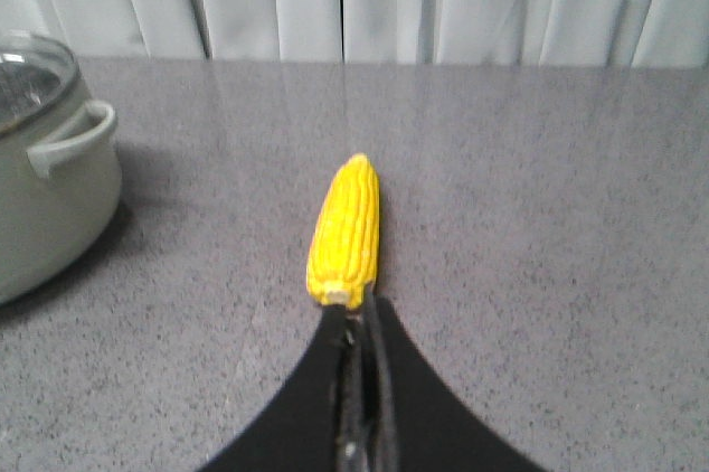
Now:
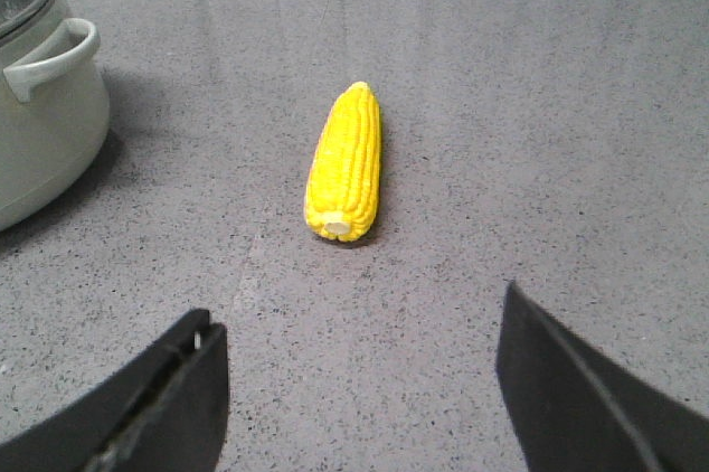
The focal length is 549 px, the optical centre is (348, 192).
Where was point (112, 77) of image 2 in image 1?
[123, 149]
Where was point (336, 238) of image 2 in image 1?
[336, 306]
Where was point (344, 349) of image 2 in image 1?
hidden
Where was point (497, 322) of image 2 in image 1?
[494, 391]
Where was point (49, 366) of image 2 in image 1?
[54, 434]
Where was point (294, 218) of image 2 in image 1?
[296, 286]
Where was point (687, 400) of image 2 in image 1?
[682, 468]
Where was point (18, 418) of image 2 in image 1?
out of view
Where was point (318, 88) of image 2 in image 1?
[319, 160]
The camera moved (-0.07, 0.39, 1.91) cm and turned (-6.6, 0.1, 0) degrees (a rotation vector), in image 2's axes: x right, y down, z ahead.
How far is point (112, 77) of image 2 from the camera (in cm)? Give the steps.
In image 1: (123, 149)
Lens distortion: small
Corrected for the turn = (123, 149) rotated by (6.6, -0.1, 0) degrees = (118, 84)
Shift in y = 84 - 77 = 7 px, too small to triangulate
Estimated depth ~ 56.7 cm
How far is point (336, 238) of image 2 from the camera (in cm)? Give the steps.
In image 1: (336, 306)
Lens distortion: small
Corrected for the turn = (336, 306) rotated by (6.6, -0.1, 0) degrees = (335, 241)
Shift in y = 241 - 238 = 3 px, too small to triangulate
Estimated depth ~ 39.5 cm
